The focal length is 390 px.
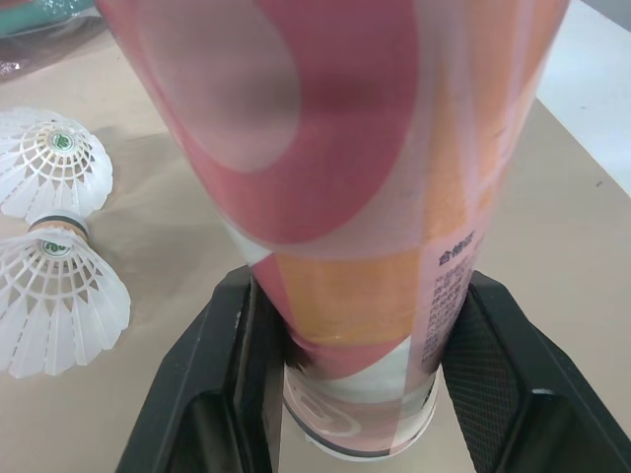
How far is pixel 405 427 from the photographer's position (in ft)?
0.282

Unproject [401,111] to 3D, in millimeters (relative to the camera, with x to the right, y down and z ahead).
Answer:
(10, -14, 44)

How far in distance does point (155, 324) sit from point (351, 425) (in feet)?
0.327

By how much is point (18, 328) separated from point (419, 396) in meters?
0.153

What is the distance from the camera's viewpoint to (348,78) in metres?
0.041

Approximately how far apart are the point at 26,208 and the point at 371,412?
0.684 feet

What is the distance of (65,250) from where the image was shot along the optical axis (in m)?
0.157

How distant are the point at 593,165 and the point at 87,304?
22.8 cm

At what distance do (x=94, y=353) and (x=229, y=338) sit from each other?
11.8cm

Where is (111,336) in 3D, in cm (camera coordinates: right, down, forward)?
(-8.2, 4.0, 15.2)

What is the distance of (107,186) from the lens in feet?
0.685

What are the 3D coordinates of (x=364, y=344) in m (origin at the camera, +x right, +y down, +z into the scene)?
(0.008, 0.017, 0.062)

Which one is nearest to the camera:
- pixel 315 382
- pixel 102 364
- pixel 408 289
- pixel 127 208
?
pixel 408 289

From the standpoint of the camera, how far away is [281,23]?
3.7 cm

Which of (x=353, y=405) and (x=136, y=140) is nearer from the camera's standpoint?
(x=353, y=405)

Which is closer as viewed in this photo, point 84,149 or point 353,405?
point 353,405

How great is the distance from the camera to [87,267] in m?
0.159

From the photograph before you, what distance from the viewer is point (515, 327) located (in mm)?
63

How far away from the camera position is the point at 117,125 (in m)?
0.246

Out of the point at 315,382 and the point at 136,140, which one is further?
the point at 136,140

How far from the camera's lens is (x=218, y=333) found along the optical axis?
6.2cm

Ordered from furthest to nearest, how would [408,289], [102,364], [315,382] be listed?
[102,364] → [315,382] → [408,289]

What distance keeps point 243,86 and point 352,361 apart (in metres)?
0.046
